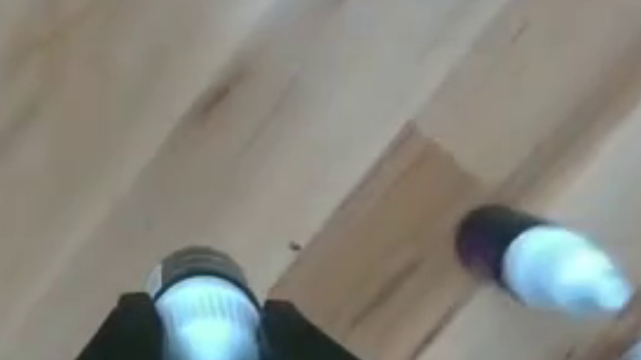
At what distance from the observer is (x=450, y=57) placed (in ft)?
0.632

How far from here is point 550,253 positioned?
0.170m

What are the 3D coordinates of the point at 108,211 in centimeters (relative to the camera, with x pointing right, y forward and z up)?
(-5.0, 17.5, -0.7)

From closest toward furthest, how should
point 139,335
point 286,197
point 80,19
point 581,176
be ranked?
point 139,335 < point 80,19 < point 286,197 < point 581,176

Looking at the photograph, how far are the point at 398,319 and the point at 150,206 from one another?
70 mm

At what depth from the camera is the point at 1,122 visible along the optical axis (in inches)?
6.47

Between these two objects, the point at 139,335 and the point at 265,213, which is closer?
the point at 139,335

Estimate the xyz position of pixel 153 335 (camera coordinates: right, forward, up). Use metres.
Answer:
(-0.020, 0.088, -0.019)

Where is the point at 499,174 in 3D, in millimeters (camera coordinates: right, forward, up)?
(43, 202, 1)

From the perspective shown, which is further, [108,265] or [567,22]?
[567,22]

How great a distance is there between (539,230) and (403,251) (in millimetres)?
34

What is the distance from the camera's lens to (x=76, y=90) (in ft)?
0.552

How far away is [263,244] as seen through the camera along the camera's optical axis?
0.613 feet

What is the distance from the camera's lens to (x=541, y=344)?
0.700 ft

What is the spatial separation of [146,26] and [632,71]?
0.396ft

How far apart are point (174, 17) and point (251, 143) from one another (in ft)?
0.114

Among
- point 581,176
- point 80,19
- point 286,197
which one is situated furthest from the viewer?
point 581,176

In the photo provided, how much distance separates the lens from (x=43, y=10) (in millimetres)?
163

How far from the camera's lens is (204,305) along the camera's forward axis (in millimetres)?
103

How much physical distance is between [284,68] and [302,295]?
0.056 meters

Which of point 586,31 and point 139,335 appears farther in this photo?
point 586,31

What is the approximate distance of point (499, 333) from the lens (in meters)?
0.209
